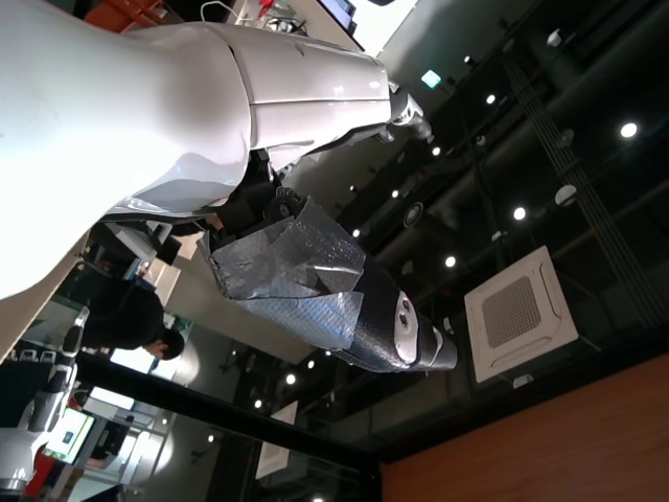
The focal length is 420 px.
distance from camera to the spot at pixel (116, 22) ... 125.7 centimeters.
